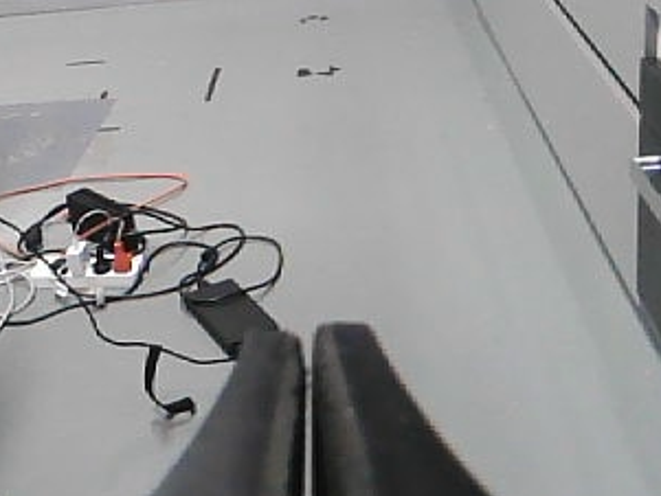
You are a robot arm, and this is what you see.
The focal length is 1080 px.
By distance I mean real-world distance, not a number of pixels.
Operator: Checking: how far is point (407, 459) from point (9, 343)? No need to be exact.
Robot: around 1.9 metres
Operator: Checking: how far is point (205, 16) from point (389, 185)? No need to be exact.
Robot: around 1.5 metres
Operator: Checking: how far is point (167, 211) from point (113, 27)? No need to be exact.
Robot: around 1.5 metres
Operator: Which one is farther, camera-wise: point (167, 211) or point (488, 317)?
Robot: point (167, 211)
